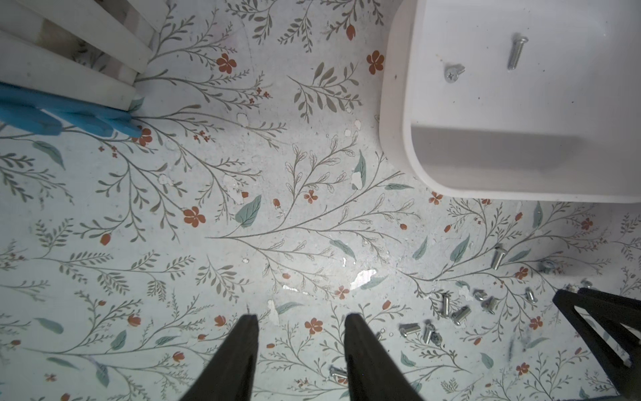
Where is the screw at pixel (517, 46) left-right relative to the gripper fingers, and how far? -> 7.3 in right.
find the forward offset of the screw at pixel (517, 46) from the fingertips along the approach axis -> Around 6.8 in.
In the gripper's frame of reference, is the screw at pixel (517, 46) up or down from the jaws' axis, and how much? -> 4.4 in up.
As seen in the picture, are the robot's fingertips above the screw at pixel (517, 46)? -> No.
